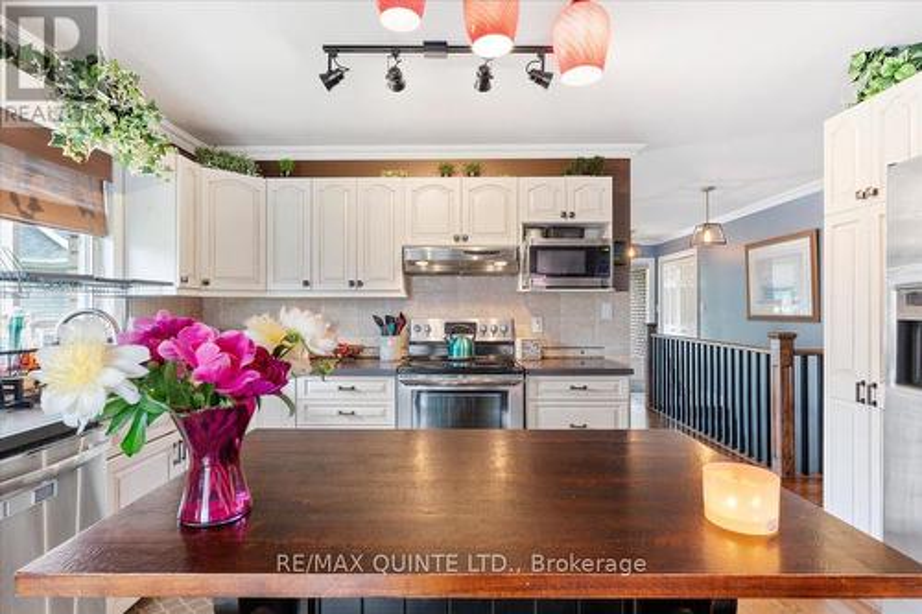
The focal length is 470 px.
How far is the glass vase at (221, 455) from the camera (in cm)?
87.2
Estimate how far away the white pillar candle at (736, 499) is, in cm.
85.4
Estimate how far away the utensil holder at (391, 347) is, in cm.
343.2
